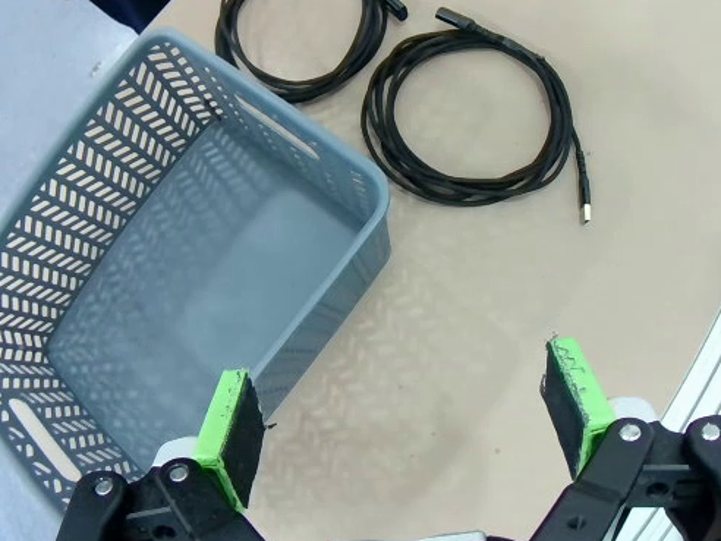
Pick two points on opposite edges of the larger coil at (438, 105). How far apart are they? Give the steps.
Physical span ≈ 17.0 cm
Edge pixels: (365, 96), (571, 122)
Span in the image = sqrt((571 - 365)^2 + (122 - 96)^2) = 208 px
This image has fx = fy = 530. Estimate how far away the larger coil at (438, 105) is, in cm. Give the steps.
Distance = focal length * physical span / span in the image = 530 * 17.0 / 208 = 43.3 cm
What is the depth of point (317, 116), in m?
0.44
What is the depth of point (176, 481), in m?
0.09
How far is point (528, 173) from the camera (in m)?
0.40
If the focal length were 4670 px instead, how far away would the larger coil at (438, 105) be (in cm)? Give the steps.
Distance = focal length * physical span / span in the image = 4670 * 17.0 / 208 = 381.7 cm
